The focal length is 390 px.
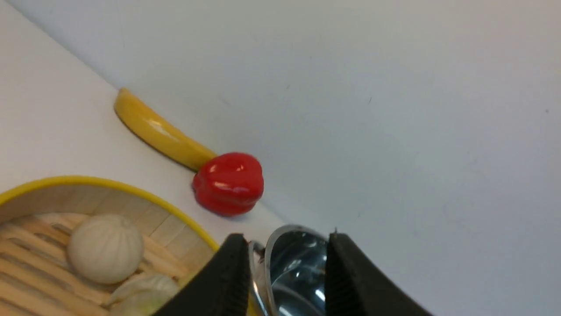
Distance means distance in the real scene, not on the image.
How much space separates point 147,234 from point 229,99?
25.6cm

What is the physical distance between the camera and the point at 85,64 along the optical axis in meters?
0.534

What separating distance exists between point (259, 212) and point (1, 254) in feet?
1.252

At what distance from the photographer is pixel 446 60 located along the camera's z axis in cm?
54.0

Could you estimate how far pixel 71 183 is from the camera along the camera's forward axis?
0.300 m

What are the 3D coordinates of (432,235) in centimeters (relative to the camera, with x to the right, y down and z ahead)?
(25.3, 12.3, 67.2)

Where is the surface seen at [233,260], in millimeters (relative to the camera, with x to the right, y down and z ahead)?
(-12, 23, 95)

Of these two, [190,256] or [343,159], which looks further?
[343,159]

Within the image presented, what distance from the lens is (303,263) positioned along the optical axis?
50.5cm

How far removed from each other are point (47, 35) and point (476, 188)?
0.655 metres

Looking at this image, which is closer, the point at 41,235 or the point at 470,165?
the point at 41,235

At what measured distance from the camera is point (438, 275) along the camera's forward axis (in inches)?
28.01

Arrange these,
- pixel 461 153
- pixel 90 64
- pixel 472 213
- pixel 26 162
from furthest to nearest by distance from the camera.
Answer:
pixel 472 213
pixel 461 153
pixel 90 64
pixel 26 162

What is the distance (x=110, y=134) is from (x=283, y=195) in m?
0.278

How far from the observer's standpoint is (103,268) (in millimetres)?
278

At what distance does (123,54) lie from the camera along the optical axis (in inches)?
21.10

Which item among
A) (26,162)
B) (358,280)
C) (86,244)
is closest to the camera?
(358,280)

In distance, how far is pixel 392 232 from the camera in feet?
2.201

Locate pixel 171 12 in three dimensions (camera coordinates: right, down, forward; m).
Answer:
(-0.143, -0.193, 0.513)

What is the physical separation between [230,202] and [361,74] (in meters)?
0.251

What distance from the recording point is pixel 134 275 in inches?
12.74

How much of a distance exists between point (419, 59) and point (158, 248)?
0.410m

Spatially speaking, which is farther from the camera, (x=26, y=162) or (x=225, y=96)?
(x=225, y=96)
